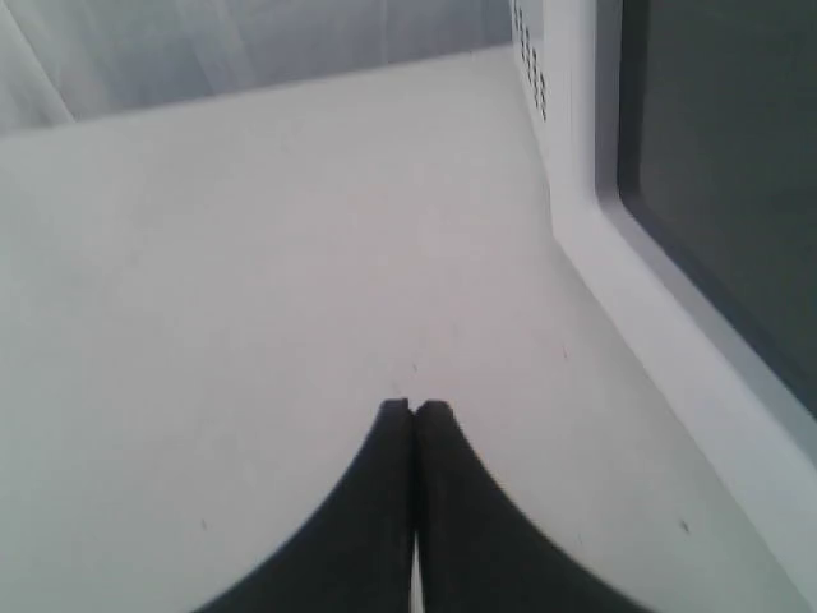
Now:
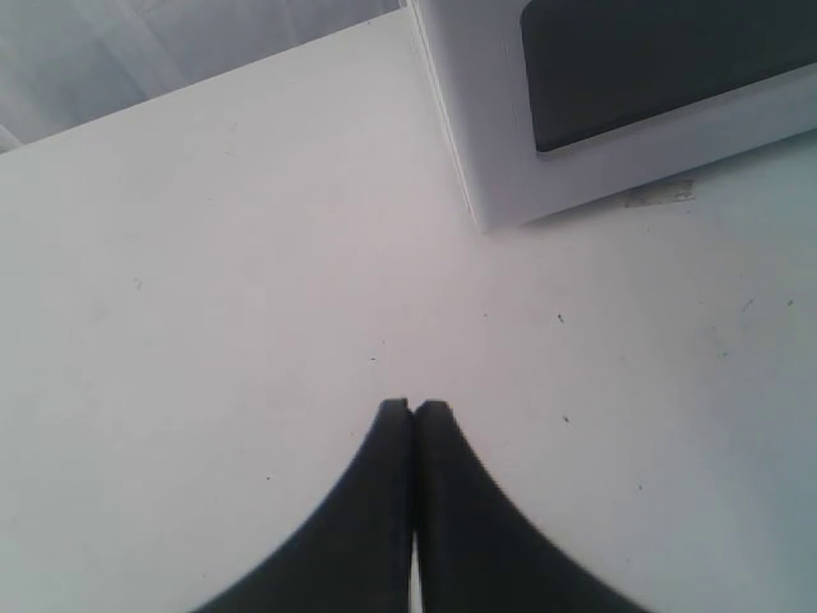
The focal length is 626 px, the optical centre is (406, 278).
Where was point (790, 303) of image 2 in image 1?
out of view
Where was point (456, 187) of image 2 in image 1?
[543, 203]
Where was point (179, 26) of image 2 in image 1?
[270, 29]
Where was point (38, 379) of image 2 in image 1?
out of view
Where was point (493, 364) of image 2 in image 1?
[564, 410]
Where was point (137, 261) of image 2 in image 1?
[140, 229]
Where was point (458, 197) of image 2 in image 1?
[545, 213]
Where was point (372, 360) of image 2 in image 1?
[387, 375]
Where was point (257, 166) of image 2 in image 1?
[309, 160]
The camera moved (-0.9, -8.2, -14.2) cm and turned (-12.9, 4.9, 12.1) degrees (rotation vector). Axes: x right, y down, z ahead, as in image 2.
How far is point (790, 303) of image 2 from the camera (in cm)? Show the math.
Match in image 1: out of view, so can't triangulate
Depth ≈ 42.3 cm
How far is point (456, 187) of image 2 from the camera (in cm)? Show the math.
Match in image 1: (543, 203)
Lens distortion: small
Corrected for the turn = (543, 203) rotated by (12.9, -4.9, -12.1) degrees = (460, 33)
Disparity in y = 33 - 187 = -154 px
Pixels from centre = 33 - 278 = -245 px
Depth = (focal length · move down - pixels from centre · move ahead) / disparity = (626 · (-8.2) - (-245) · (-14.2)) / (-154) = (-5133.2 - 3479) / (-154) = -8612.2 / (-154) = 55.9 cm
